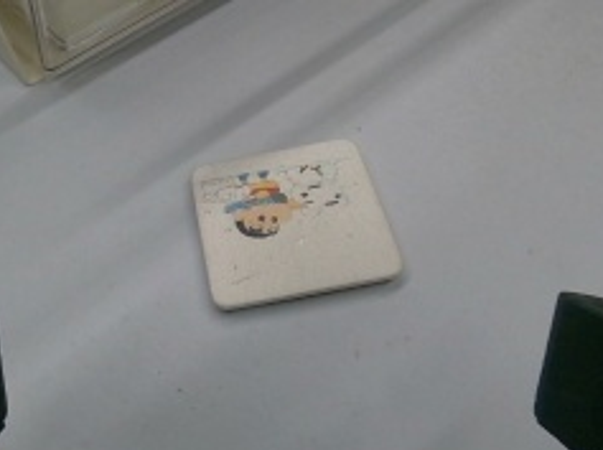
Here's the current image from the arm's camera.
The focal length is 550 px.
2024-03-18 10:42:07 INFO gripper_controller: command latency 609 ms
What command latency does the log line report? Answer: 609 ms
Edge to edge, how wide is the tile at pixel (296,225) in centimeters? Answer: I'd estimate 5.8 cm.
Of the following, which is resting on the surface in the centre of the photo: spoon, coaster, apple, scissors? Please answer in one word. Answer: Coaster
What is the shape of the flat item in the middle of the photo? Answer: It is roughly square with rounded corners.
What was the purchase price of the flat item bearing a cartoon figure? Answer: The photo does not show what the item cost, so its price cannot be determined.
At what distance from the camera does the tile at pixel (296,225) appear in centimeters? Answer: Looks like 17.9 cm.
